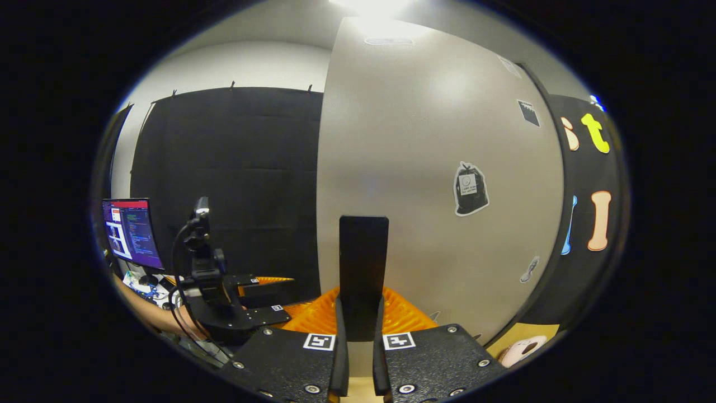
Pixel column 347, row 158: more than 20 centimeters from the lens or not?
No.
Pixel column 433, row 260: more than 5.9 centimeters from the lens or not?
Yes.
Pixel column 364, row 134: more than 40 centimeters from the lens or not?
No.
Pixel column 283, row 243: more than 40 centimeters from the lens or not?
Yes.
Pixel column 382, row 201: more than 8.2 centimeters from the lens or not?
Yes.
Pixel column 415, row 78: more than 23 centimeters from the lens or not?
No.
